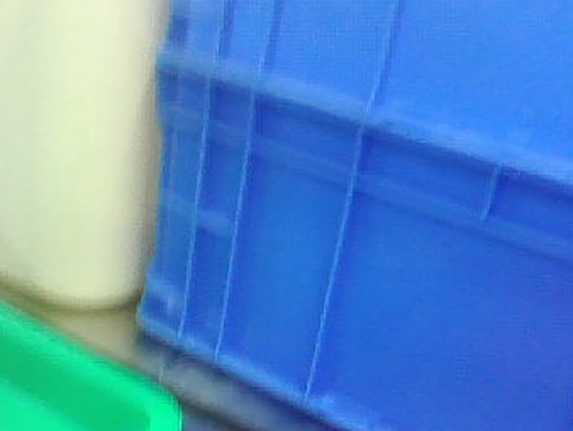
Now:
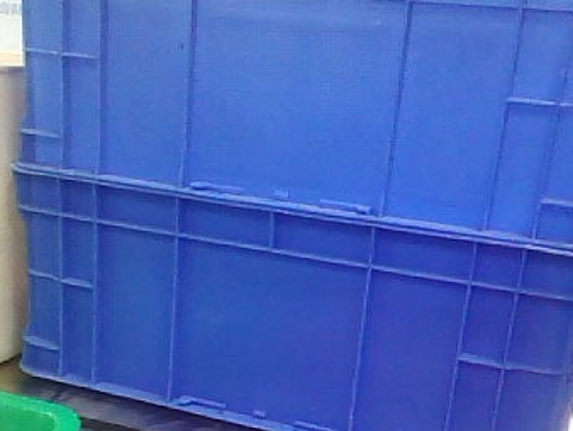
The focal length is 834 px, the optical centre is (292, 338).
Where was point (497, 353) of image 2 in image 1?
out of view
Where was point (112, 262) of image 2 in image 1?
[263, 203]
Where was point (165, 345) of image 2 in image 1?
[313, 324]
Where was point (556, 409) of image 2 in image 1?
out of view
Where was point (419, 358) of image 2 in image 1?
out of view
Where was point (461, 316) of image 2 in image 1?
out of view
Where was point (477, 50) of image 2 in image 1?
out of view
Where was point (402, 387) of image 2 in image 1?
out of view
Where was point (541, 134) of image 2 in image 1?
out of view
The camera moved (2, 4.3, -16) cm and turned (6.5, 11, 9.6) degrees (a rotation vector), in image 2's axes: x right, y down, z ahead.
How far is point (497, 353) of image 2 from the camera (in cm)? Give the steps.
Match in image 1: out of view, so can't triangulate
Depth ≈ 52.0 cm
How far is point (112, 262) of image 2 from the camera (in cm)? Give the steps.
Match in image 1: (263, 203)
Lens distortion: small
Corrected for the turn = (263, 203) rotated by (-6.5, -11, -9.6) degrees = (87, 317)
Parallax in y = 317 − 262 = 55 px
Pixels from centre = 317 − 338 = -21 px
Depth = (focal length × move down − pixels from centre × move ahead) / parallax = (834 × 4.3 − (-21) × (-16)) / 55 = (3586.2 − 336) / 55 = 3250.2 / 55 = 59.1 cm
